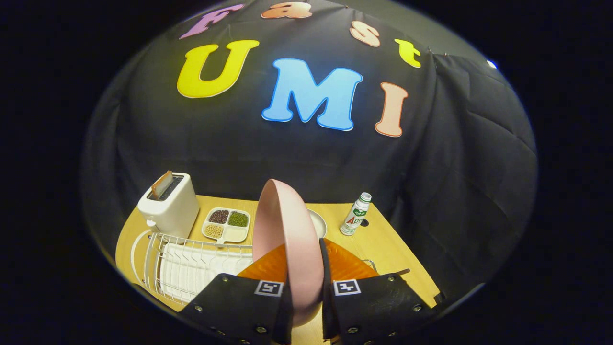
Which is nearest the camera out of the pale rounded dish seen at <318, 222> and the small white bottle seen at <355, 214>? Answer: the small white bottle
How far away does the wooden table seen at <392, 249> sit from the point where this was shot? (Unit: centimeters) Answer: 48.8 centimeters
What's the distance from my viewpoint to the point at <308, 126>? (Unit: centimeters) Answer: 55.2 centimeters
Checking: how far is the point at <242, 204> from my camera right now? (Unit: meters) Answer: 0.592 meters
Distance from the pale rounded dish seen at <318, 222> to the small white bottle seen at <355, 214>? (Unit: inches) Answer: 5.9 inches
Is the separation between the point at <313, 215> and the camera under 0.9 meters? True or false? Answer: true
